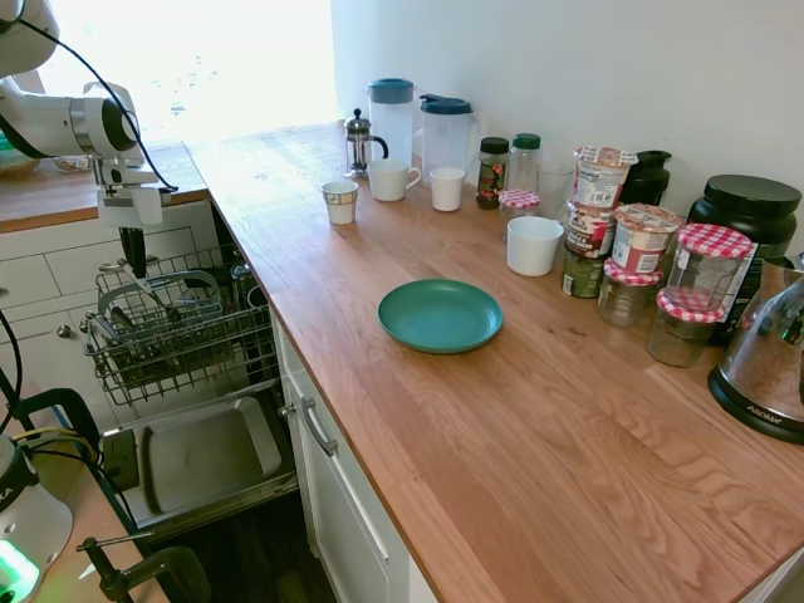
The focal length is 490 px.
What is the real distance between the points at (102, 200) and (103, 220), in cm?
4.1
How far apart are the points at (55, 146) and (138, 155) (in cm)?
14.2
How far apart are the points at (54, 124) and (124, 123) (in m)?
0.099
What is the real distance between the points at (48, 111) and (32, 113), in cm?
2.3
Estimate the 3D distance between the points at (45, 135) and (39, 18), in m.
0.246
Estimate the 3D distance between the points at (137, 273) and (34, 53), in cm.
43.7
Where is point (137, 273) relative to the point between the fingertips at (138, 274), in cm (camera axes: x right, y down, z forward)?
0.5, -0.2, -1.3
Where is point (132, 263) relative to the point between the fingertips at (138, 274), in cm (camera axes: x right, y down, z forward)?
-0.2, -2.1, -1.8
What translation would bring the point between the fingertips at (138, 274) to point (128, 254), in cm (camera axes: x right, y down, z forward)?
-1.1, -3.8, -1.5
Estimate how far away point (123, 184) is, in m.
0.855
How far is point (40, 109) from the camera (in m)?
0.767
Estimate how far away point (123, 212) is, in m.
0.910
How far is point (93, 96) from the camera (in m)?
0.795
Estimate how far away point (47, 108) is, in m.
0.769
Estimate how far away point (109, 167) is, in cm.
87.1
